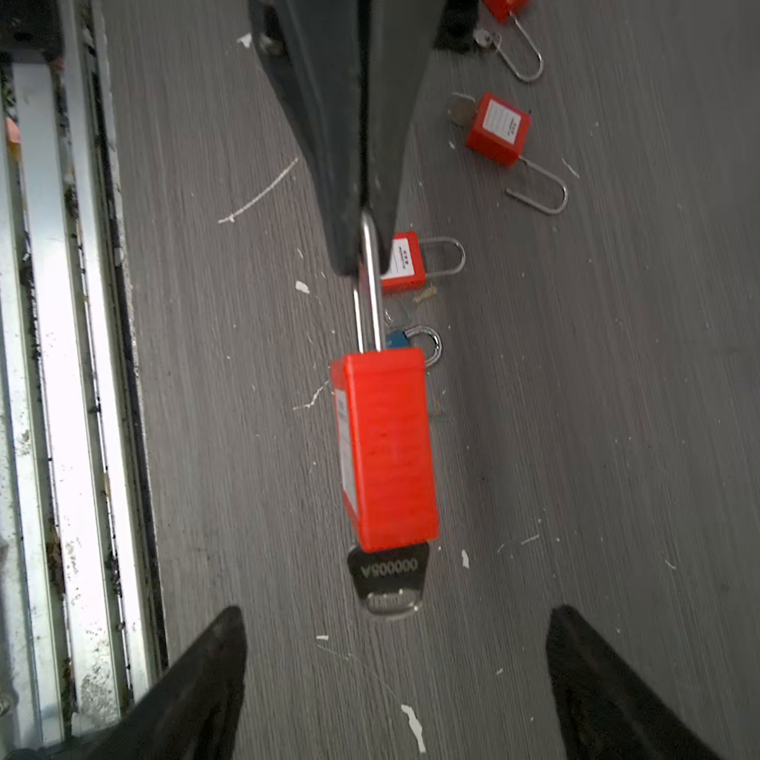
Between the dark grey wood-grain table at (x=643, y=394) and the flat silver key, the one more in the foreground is the flat silver key.
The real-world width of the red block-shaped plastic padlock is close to 20 mm.
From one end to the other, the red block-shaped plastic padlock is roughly 45 mm.
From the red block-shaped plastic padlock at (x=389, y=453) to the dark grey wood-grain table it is 360 mm.
